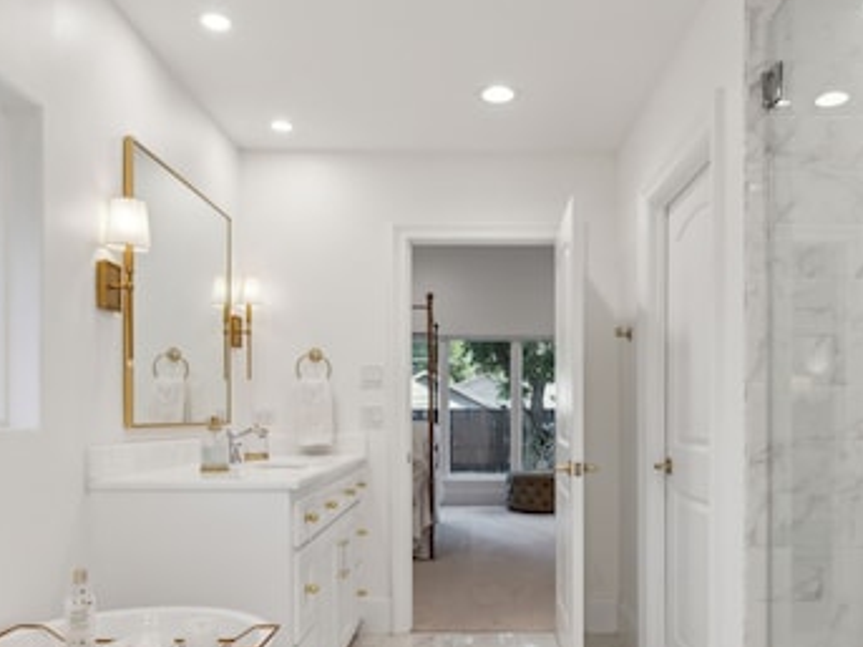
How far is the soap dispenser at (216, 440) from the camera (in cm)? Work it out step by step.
Endpoints: (215, 415), (215, 472)
Real span ≈ 21.5 cm
Span in pixels = 472 − 415 = 57 px
Focal length ≈ 730 px
Distance from the camera = focal length × real span / span in pixels = 730 × 21.5 / 57 = 275.4 cm
